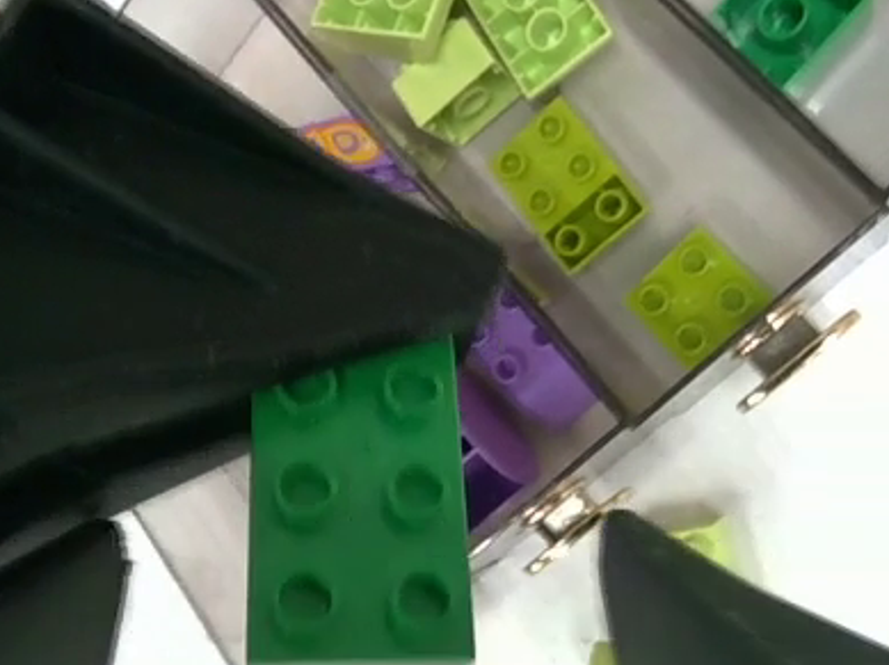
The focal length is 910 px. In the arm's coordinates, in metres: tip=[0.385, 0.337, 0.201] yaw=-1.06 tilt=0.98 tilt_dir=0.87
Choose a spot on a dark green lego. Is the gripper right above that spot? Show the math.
Dark green lego: at (359, 561)
Going straight down, the gripper lands at: (361, 534)
Offset right in the image ≈ 0.015 m
Offset up in the image ≈ 0.000 m
Image right, in the arm's axes = (cos(yaw), sin(yaw)) = (cos(-1.06), sin(-1.06)) = (0.489, -0.872)
Image up, in the arm's axes = (-sin(yaw), cos(yaw)) = (0.872, 0.489)
Move = offset right × image right + offset up × image up = 0.015 × (0.489, -0.872) + 0.000 × (0.872, 0.489) = (0.007, -0.013) m
Target = tip + move = (0.385, 0.337) + (0.007, -0.013) = (0.392, 0.324) m
Distance to move = √(0.007² + (-0.013)²) = 0.015 m
Lined up (within 0.02 m)? 0.015 < 0.02, so yes
